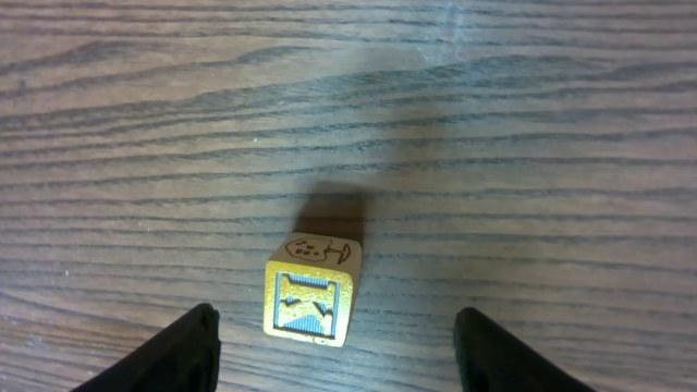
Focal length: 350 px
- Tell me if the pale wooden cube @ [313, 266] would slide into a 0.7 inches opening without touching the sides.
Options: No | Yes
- No
